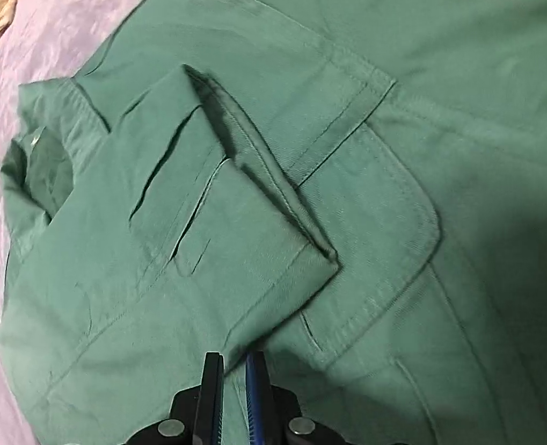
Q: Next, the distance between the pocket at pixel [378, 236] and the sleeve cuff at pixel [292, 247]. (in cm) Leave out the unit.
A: 3.0
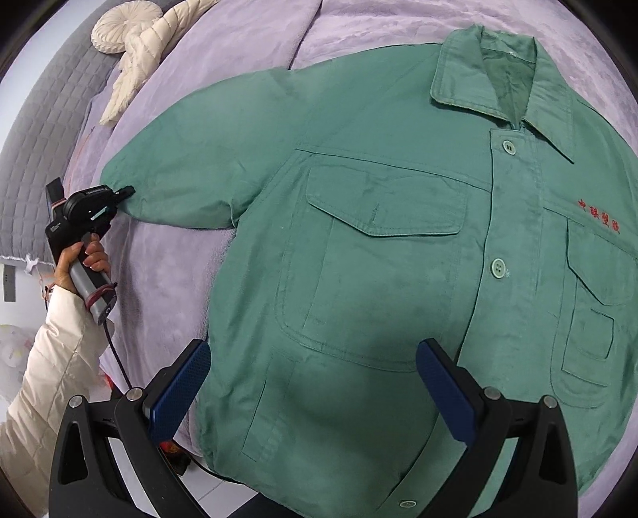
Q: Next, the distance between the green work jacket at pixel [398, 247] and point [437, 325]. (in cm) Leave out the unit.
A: 6.1
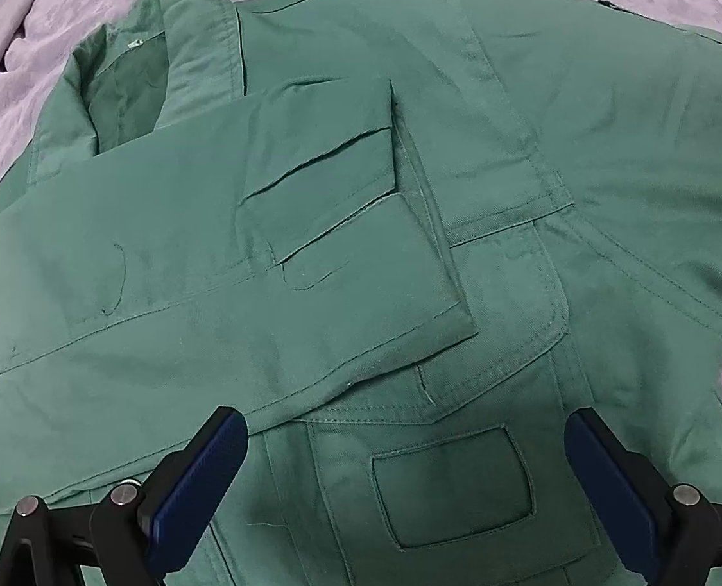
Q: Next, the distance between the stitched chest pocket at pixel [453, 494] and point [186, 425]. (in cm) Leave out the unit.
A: 10.8
